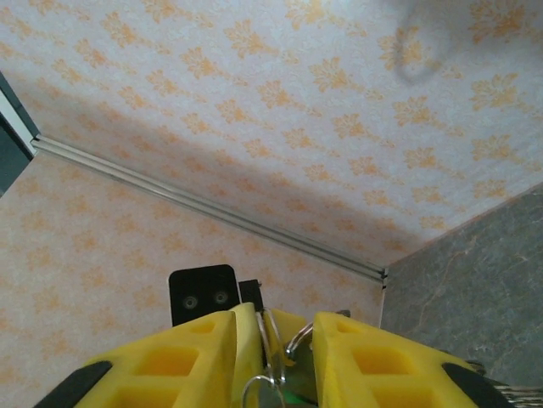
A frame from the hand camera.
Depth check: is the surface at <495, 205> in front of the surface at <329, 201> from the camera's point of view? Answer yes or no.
yes
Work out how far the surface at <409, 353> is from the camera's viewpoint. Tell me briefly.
The surface at <409, 353> is at a depth of 6.7 centimeters.
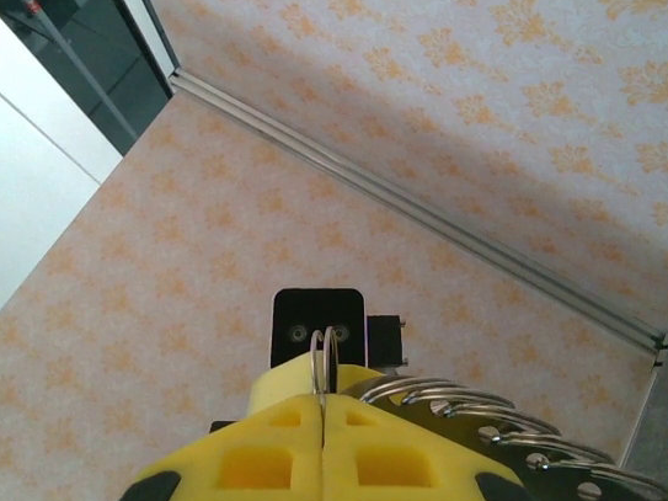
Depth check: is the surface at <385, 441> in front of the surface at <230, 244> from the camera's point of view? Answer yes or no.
yes
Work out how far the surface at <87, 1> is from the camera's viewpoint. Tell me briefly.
The surface at <87, 1> is at a depth of 231.4 centimeters.
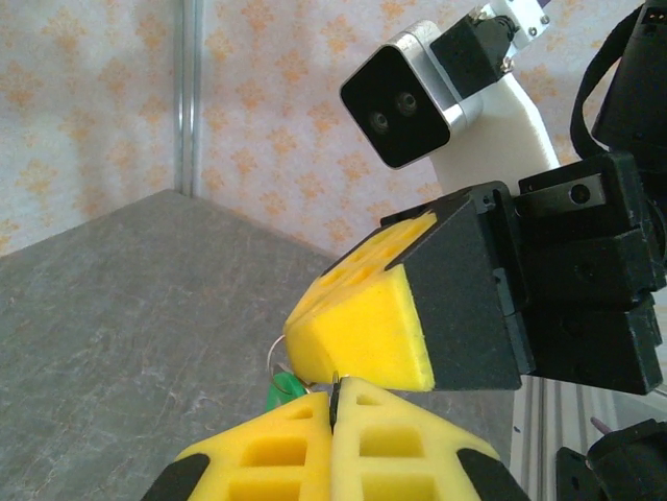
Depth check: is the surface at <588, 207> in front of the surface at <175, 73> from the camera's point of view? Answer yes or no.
yes
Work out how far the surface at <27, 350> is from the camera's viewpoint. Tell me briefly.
The surface at <27, 350> is at a depth of 45.2 centimeters.
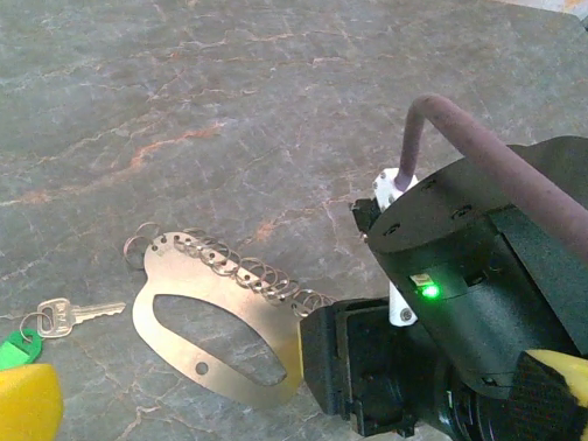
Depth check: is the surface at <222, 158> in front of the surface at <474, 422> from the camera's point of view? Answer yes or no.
no
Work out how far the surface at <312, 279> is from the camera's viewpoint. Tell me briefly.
The surface at <312, 279> is at a depth of 35.4 centimeters.
